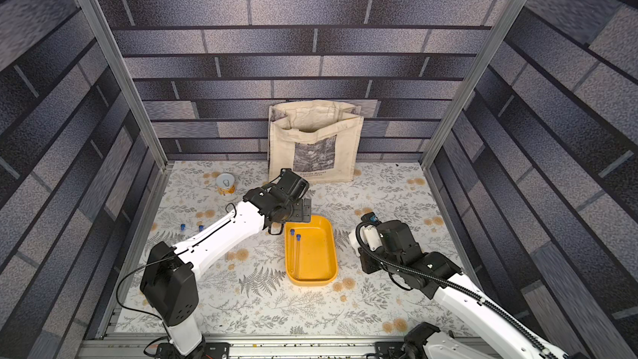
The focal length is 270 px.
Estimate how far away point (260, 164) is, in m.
1.231
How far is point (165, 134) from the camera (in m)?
1.159
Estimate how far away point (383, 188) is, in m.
1.144
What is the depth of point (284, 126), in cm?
97.7
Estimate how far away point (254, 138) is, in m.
1.179
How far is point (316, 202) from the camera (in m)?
1.098
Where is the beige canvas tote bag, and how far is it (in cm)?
(313, 141), 95.0 cm
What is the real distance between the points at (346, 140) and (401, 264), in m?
0.539
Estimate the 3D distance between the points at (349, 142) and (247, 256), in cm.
55.6
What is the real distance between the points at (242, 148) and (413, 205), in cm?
75.4
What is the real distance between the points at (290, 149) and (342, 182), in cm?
29.8
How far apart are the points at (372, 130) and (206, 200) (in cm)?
74.5
